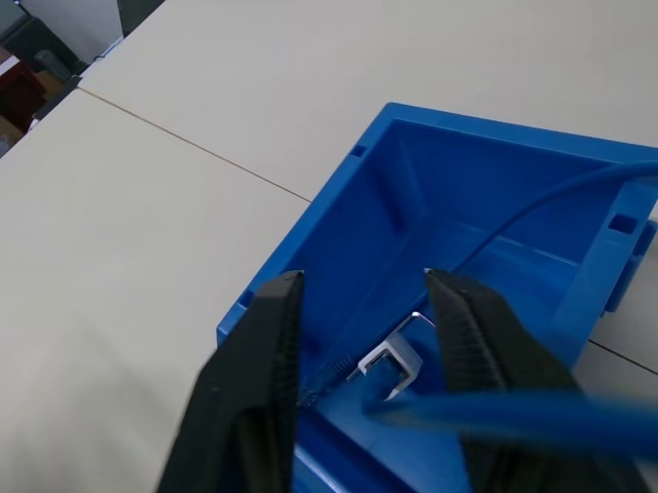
closer to viewer the surface at (x=110, y=339) vs the surface at (x=444, y=150) - The surface at (x=444, y=150)
the surface at (x=592, y=267) vs the surface at (x=306, y=464) closest - The surface at (x=592, y=267)
camera depth of the surface at (x=290, y=408) - 7 cm
